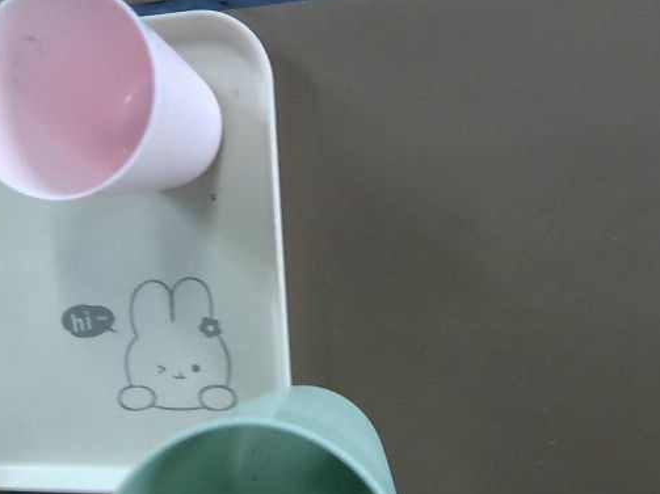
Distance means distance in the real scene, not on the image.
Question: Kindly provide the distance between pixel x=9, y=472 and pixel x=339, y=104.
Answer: 9.7 inches

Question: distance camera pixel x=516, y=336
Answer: 10.4 inches

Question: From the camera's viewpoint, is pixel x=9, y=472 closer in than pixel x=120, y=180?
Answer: No

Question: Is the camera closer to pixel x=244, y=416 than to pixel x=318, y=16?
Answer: Yes

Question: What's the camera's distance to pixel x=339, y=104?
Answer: 10.9 inches

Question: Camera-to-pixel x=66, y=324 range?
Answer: 12.0 inches

